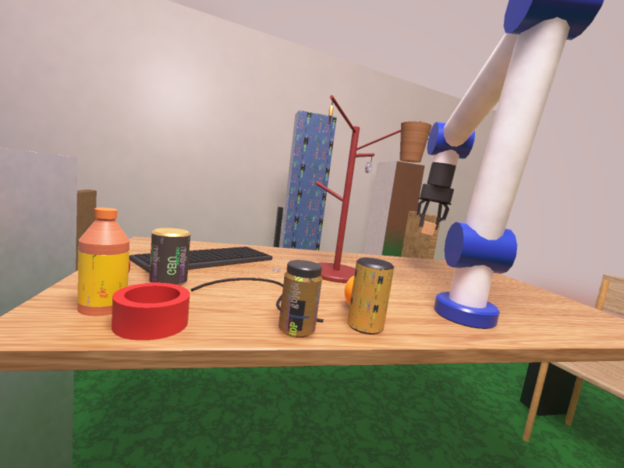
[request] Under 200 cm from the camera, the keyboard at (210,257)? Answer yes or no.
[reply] yes
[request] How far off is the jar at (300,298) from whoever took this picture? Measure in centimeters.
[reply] 48.9
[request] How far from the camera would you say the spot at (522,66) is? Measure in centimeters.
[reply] 54.8
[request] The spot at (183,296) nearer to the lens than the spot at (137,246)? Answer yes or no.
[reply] yes
